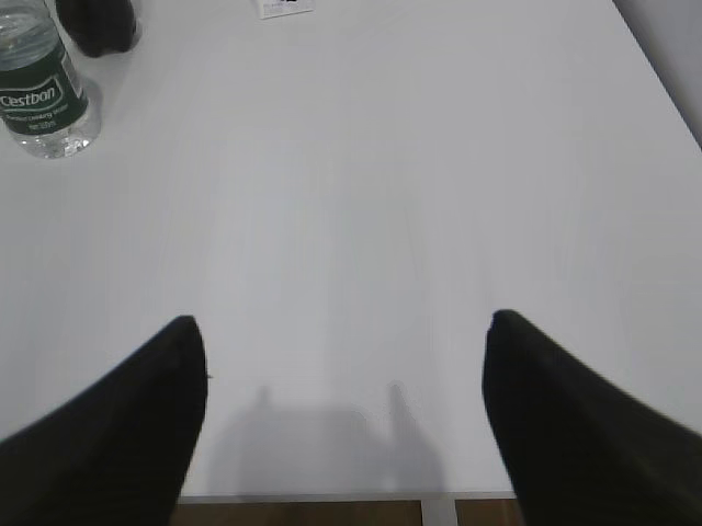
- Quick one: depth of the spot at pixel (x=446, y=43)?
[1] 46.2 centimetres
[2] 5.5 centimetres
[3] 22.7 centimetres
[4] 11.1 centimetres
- [1] 46.2 centimetres
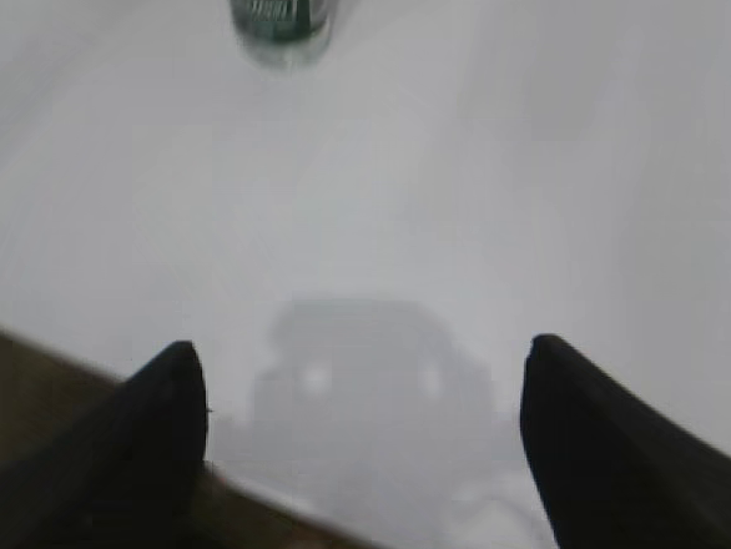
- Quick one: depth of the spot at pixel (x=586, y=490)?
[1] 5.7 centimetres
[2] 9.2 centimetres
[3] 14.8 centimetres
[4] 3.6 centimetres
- [2] 9.2 centimetres
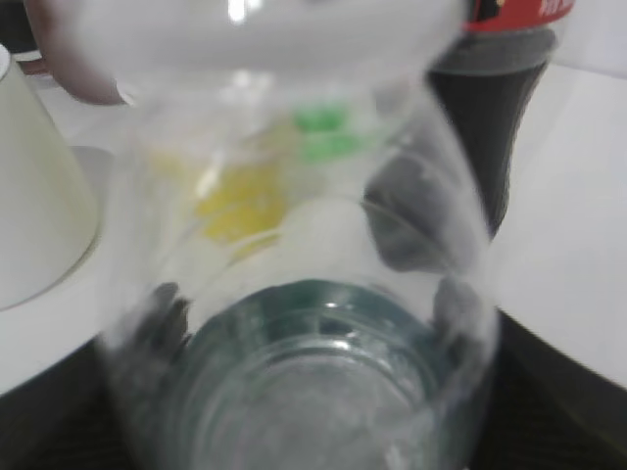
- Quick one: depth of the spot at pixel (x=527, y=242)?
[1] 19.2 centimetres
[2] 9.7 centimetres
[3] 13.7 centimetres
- [1] 19.2 centimetres
